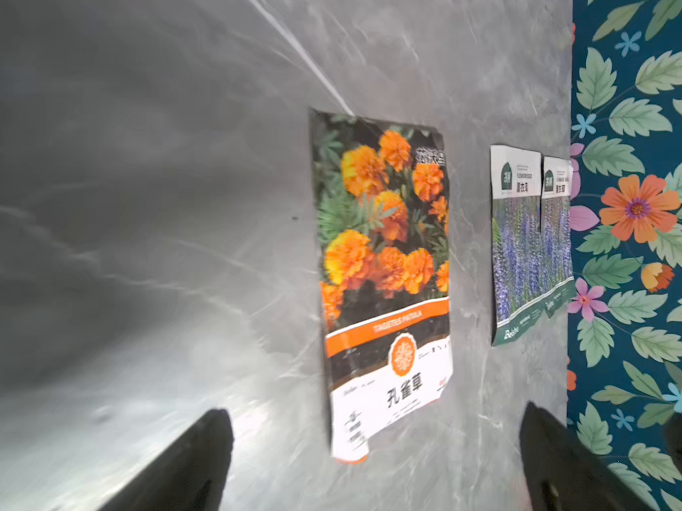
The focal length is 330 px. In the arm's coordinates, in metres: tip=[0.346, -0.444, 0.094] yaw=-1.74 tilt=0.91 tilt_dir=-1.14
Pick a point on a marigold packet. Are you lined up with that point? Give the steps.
Marigold packet: at (381, 177)
Where the gripper would land, going straight down: (259, 359)
Gap right in the image: about 0.072 m
Gap up in the image: about 0.083 m
Image right, in the arm's axes = (cos(yaw), sin(yaw)) = (cos(-1.74), sin(-1.74)) = (-0.168, -0.986)
Image up, in the arm's axes = (-sin(yaw), cos(yaw)) = (0.986, -0.168)
Move = gap right * image right + gap up * image up = 0.072 * (-0.168, -0.986) + 0.083 * (0.986, -0.168) = (0.070, -0.085) m
Target = tip + move = (0.346, -0.444) + (0.070, -0.085) = (0.416, -0.529) m
Distance to move = sqrt(0.070^2 + (-0.085)^2) = 0.110 m
Lined up (within 0.02 m)? 0.110 >= 0.02, so no
